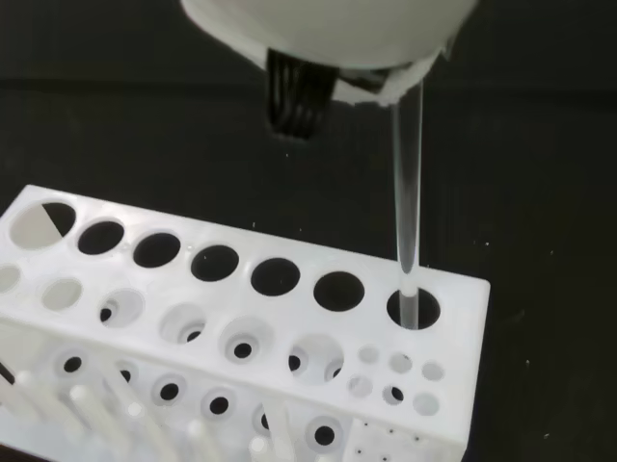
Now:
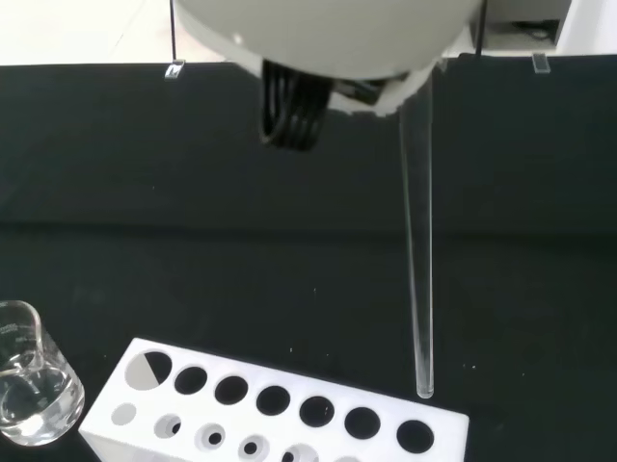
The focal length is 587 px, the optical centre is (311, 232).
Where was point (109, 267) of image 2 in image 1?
[27, 128]
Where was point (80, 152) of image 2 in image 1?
out of view
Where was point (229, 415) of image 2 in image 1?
[152, 281]
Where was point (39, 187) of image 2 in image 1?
out of view
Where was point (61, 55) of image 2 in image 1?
out of view
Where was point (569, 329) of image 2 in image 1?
[607, 201]
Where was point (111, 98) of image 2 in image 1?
out of view
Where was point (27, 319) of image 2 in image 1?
out of view
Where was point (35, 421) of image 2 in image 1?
out of view
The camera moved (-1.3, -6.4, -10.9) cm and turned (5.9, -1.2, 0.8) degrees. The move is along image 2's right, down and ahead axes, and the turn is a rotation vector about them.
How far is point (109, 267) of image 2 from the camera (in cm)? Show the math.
In image 1: (27, 128)
Lens distortion: small
Without the rotation = (27, 128) rotated by (-5.9, 1.2, -0.8) degrees = (44, 194)
Parallax in y = 194 - 267 = -73 px
Pixels from centre = 194 - 232 = -38 px
Depth = (focal length × move down - pixels from centre × move ahead) / parallax = (587 × (-6.4) - (-38) × (-10.9)) / (-73) = (-3756.8 - 414.2) / (-73) = -4171 / (-73) = 57.1 cm
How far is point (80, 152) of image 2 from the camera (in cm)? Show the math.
In image 1: out of view, so can't triangulate
Estimated depth ≈ 71.3 cm
